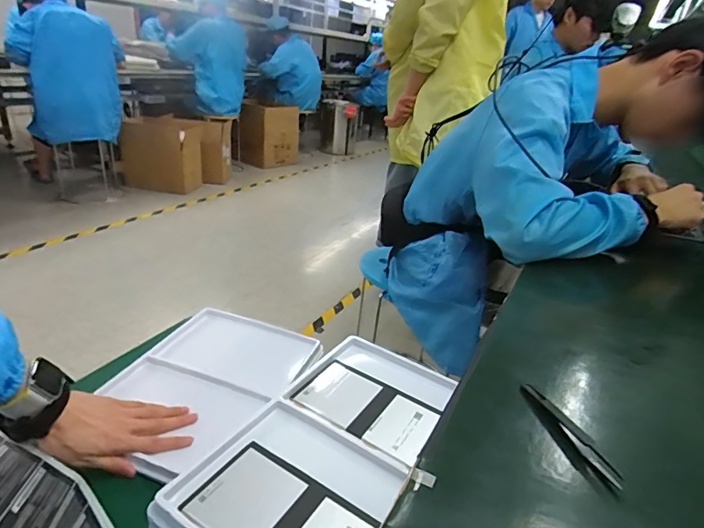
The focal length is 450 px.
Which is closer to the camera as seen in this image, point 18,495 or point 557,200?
point 18,495

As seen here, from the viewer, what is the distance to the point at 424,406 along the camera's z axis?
0.522 m

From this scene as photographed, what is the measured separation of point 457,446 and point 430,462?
0.028 m

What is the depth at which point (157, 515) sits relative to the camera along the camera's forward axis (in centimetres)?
38.0

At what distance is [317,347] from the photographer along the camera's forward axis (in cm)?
77.9

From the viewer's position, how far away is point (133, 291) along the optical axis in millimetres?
1987

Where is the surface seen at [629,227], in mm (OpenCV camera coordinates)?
(419, -55, 679)

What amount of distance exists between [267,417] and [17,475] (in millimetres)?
283

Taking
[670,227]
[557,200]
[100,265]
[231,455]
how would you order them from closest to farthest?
[231,455], [557,200], [670,227], [100,265]

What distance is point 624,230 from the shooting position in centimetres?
67.4

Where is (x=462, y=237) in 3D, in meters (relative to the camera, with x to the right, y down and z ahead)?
(0.249, -0.058, 1.008)

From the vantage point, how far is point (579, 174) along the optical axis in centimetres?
115.0

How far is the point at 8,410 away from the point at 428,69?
4.643 feet

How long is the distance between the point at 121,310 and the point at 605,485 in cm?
189.0

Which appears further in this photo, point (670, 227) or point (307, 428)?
point (670, 227)

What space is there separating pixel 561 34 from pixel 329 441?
2291 millimetres

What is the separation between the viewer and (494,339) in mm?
472

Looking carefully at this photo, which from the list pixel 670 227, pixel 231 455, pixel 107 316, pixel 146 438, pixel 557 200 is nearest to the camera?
pixel 231 455

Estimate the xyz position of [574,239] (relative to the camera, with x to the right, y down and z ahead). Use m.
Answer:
(0.327, -0.036, 0.663)

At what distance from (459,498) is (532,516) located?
1.76 inches

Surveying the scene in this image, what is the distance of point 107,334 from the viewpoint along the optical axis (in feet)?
5.596

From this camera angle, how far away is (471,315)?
3.320 feet

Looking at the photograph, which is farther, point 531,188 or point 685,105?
point 685,105
